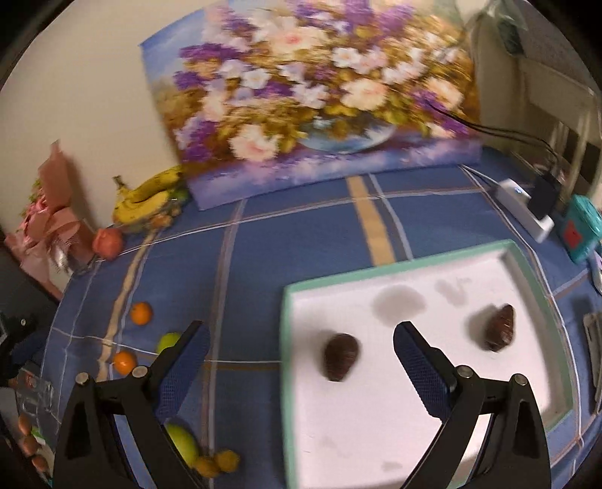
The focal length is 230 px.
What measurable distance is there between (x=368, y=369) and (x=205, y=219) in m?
0.37

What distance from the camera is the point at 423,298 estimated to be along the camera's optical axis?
8.67 inches

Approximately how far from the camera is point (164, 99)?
28.5 centimetres

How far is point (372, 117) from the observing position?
1.033 feet

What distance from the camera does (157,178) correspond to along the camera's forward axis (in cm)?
38.7

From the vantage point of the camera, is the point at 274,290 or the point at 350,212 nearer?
the point at 274,290

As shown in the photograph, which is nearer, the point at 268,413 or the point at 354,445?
the point at 354,445

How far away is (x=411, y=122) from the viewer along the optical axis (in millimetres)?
313

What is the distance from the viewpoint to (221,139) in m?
0.34

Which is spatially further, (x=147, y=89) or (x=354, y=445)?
(x=147, y=89)

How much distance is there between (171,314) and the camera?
0.930ft

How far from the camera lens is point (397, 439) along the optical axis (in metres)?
0.14

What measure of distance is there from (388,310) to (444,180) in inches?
10.71

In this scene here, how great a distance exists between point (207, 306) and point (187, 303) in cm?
3.6

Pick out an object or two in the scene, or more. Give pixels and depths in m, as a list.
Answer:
- green-rimmed white tray (395, 271): 0.229 m

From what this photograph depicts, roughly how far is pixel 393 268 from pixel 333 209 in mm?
145

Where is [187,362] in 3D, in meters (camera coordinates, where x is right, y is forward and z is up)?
(-0.046, 0.080, -0.043)

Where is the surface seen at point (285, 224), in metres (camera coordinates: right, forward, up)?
(-0.021, 0.339, 0.049)
